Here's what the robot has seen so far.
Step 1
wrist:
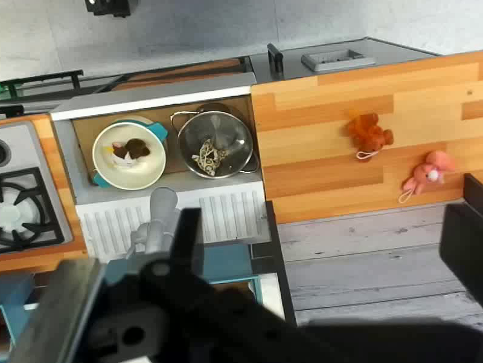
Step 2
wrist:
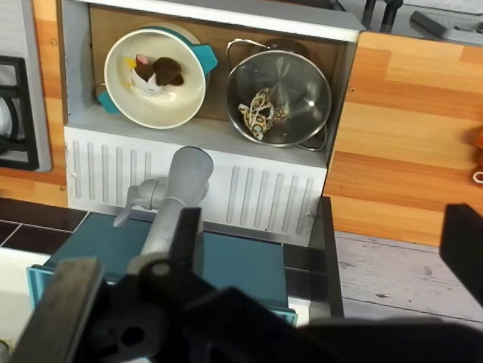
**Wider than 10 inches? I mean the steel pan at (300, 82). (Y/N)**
N

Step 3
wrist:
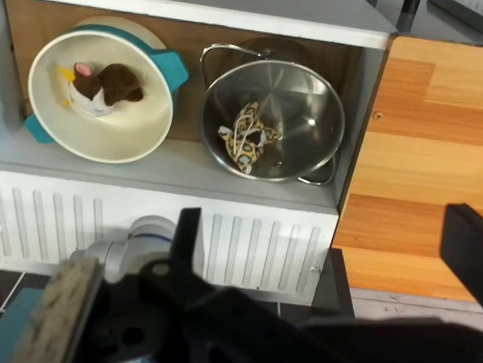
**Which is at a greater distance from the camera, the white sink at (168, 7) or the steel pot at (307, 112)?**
The steel pot

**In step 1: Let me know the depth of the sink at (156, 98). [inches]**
28.4 inches

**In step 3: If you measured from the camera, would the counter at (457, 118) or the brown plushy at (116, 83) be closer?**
The counter

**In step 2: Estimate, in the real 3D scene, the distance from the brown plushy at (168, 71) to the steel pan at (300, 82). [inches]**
6.3 inches

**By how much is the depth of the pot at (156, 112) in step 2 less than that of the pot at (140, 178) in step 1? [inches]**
9.0 inches

